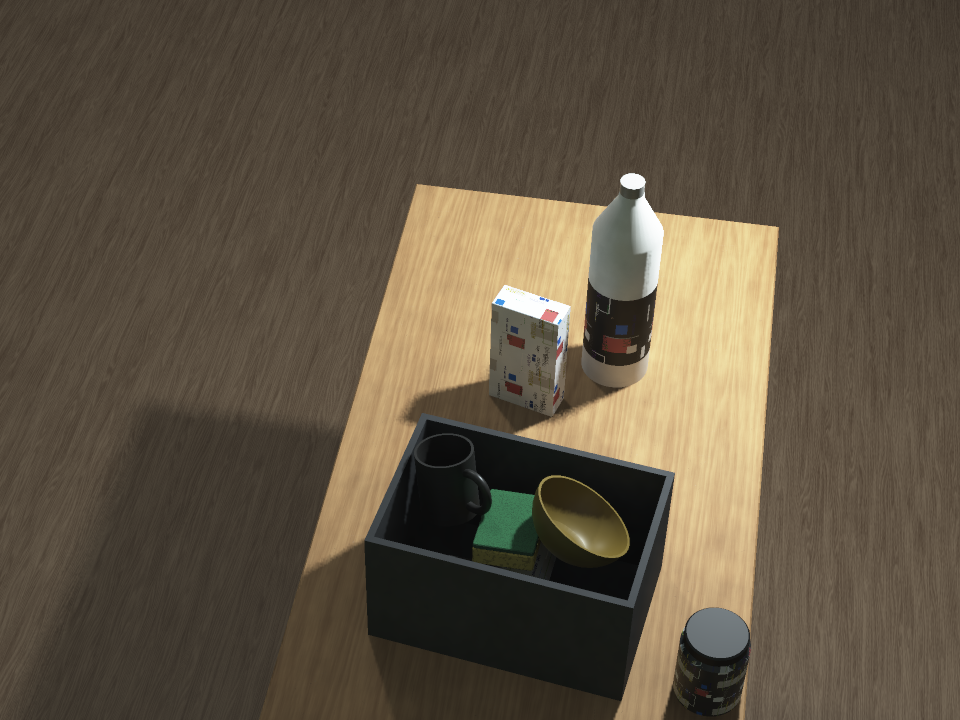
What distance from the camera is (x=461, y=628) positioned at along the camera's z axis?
6.681ft

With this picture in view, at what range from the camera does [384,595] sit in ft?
6.683

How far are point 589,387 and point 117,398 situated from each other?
1.316 meters

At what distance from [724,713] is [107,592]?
1.399 metres

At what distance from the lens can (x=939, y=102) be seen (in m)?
4.115

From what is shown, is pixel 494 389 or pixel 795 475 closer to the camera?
pixel 494 389

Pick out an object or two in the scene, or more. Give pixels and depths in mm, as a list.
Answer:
- box (528,350): 2284 mm
- mug (449,480): 2031 mm

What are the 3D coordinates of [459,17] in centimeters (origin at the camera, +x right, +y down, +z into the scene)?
(-4.8, -80.9, 431.5)

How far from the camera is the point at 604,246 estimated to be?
2.232m

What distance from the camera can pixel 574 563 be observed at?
1.988 meters

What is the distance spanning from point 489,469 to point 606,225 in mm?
338

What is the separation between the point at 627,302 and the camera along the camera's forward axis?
7.481 feet

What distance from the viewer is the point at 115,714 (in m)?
2.921

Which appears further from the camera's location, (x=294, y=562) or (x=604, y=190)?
(x=604, y=190)

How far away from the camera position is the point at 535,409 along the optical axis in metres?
2.351

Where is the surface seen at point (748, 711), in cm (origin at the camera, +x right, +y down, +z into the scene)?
(43.4, 56.8, 294.8)

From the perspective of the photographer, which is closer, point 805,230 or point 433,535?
point 433,535

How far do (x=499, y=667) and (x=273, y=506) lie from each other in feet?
4.051
